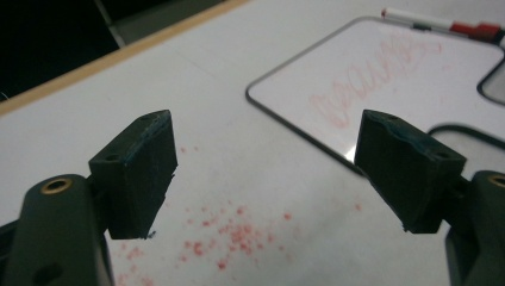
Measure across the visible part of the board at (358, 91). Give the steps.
Actual size ≈ 19.4 cm
Edge pixels: (265, 105), (488, 72)
Size in the image = √((488 − 265)² + (105 − 72)²) = 225 px
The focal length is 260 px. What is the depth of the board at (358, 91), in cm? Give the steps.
Distance = focal length × actual size ÷ size in the image = 260 × 19.4 ÷ 225 = 22.4 cm
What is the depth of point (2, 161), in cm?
24.6
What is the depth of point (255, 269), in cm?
14.5
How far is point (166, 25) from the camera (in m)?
1.616
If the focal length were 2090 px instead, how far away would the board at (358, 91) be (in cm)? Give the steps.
Distance = focal length × actual size ÷ size in the image = 2090 × 19.4 ÷ 225 = 180.2 cm
